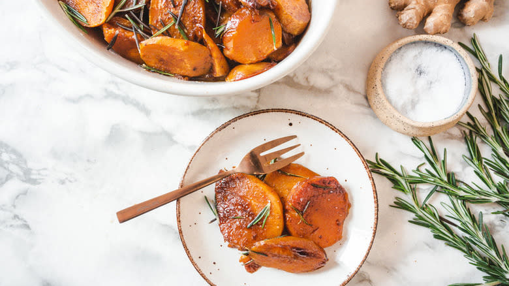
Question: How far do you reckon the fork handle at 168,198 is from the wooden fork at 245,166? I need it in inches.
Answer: 2.6 inches

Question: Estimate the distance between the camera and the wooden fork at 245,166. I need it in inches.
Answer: 14.8 inches

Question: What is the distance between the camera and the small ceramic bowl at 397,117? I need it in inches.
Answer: 14.7 inches

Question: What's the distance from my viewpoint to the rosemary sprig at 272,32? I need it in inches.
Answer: 12.3 inches

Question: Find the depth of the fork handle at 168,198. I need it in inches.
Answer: 14.1 inches

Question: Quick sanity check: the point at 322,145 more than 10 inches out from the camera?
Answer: yes

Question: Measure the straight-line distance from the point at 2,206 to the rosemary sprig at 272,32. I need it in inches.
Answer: 11.1 inches

